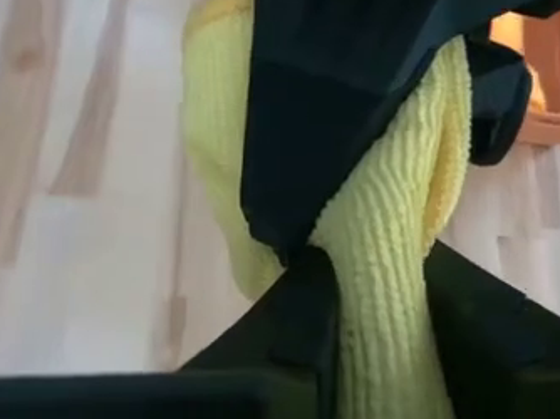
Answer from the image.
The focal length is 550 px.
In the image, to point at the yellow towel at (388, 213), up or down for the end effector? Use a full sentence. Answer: To point right at the yellow towel at (388, 213), the image-frame shift for the gripper is up.
